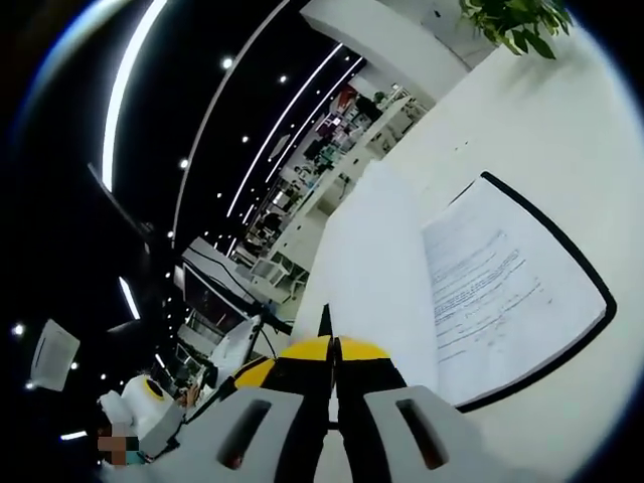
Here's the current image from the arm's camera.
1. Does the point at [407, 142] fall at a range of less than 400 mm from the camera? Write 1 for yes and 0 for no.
0
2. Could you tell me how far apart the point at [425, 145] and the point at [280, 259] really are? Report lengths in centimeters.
roughly 298 cm
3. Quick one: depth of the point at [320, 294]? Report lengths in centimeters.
The point at [320, 294] sits about 63 cm away.
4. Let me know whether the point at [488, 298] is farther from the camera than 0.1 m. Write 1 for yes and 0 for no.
1
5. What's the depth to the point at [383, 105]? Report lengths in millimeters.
Depth: 4091 mm.
